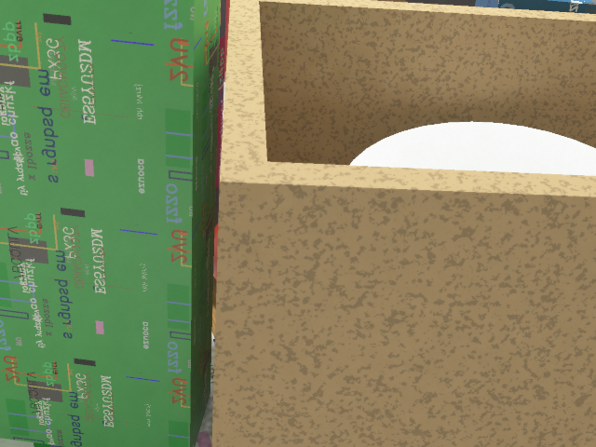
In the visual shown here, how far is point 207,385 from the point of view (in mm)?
446

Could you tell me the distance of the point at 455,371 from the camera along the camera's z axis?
10.49 inches

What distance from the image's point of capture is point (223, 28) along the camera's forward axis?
53.5cm

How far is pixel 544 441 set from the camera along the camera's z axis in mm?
287

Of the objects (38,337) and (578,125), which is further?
(578,125)

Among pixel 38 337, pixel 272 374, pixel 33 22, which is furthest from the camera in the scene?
pixel 38 337

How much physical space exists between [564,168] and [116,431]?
0.859ft

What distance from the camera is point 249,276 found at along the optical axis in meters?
0.242

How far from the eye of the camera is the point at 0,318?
0.380 m

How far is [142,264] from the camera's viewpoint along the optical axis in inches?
13.97

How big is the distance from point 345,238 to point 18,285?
196 mm

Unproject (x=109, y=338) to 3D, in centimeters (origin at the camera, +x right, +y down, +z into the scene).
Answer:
(-9.0, 5.5, 37.9)

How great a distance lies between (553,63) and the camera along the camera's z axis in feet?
1.344

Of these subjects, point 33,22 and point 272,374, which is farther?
point 33,22

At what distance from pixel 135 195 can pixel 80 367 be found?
106mm

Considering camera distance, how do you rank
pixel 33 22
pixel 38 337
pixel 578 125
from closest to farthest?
1. pixel 33 22
2. pixel 38 337
3. pixel 578 125

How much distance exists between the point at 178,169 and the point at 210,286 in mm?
104

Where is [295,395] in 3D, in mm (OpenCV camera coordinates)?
(-1, 58, 268)

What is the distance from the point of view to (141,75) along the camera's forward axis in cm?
30.9

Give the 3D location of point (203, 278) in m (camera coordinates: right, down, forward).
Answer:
(-0.046, 0.027, 0.389)

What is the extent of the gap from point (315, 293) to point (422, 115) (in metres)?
0.201

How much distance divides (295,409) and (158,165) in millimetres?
119
